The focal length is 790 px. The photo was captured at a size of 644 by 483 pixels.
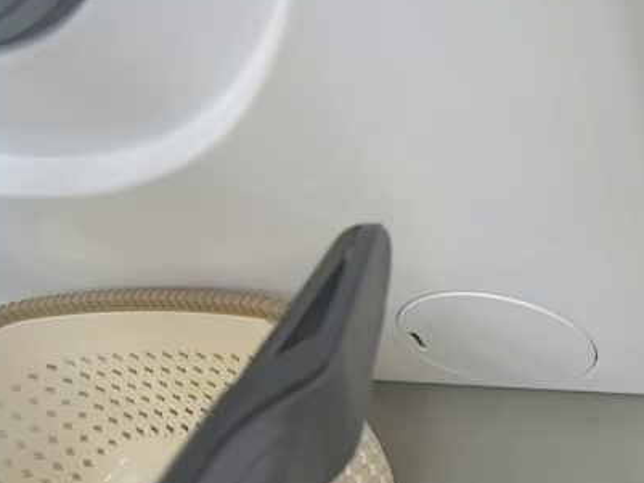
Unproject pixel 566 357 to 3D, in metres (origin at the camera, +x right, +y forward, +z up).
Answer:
(0.118, 0.374, -0.058)

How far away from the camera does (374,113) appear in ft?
0.917

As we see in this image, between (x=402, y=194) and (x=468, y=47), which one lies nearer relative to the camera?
(x=468, y=47)

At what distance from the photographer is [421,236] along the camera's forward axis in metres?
0.333

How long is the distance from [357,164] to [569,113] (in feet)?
0.300

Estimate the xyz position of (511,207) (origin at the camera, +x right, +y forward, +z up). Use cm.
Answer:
(7.3, 29.6, 1.1)

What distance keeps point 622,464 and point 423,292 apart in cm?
14.2

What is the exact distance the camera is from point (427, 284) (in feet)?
1.187

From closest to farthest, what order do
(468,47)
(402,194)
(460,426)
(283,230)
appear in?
(468,47)
(402,194)
(283,230)
(460,426)

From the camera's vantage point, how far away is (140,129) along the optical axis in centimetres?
36.4

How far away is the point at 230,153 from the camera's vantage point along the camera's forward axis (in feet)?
1.087

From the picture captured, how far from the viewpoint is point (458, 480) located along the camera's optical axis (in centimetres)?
43.8

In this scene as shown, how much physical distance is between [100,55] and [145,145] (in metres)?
0.046

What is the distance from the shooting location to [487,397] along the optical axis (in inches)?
17.98

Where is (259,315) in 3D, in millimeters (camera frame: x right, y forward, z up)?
(-26, 407, -35)

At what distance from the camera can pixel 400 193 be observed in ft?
1.027

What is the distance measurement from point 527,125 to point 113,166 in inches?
8.04

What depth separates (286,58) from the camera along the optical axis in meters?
0.273

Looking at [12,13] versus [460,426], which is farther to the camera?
[460,426]

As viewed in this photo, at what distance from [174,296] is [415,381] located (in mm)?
135

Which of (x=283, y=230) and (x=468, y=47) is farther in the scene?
(x=283, y=230)

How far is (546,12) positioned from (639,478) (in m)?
0.272

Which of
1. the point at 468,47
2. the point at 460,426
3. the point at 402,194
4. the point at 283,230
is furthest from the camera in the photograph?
the point at 460,426
